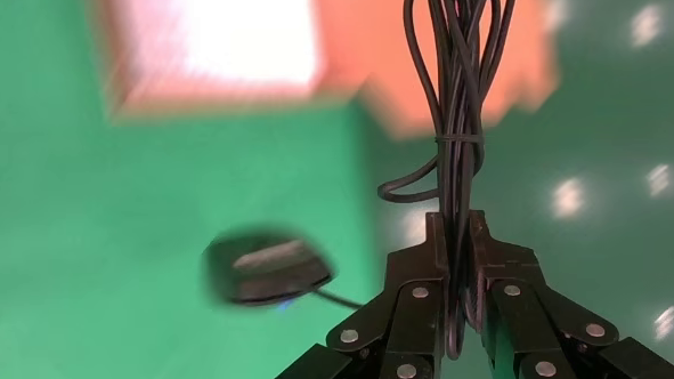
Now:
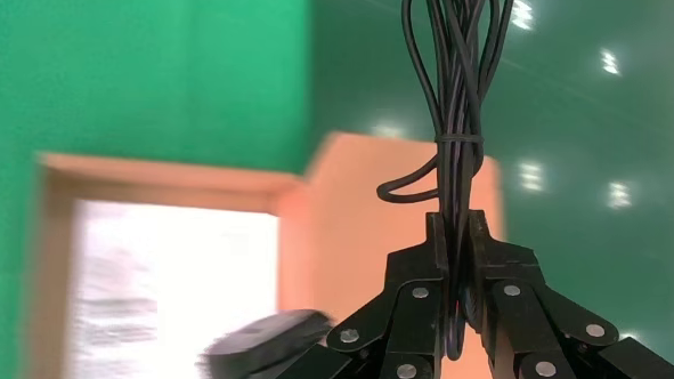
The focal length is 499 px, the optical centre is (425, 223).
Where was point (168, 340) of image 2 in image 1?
[218, 5]
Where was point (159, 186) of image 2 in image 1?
out of view
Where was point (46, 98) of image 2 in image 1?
out of view
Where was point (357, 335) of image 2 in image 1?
on the gripper
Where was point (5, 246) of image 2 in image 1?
out of view
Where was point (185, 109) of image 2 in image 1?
out of view
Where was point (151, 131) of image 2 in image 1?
out of view
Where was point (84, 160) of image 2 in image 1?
out of view
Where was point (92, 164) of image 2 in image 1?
out of view
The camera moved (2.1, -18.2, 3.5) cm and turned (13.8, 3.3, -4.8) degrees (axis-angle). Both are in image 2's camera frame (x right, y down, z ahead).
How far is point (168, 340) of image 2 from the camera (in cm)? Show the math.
In image 1: (218, 5)
Lens distortion: small
Corrected for the turn = (218, 5) rotated by (-13.8, -3.3, 4.8) degrees = (214, 117)
Parallax in y = 117 - 340 = -223 px
Pixels from centre = 117 - 223 = -106 px
Depth = (focal length × move down - pixels from centre × move ahead) / parallax = (499 × (-18.2) - (-106) × 3.5) / (-223) = (-9081.8 - (-371)) / (-223) = -8710.8 / (-223) = 39.1 cm
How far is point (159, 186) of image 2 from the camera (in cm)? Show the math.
In image 1: out of view, so can't triangulate
Depth ≈ 39.5 cm
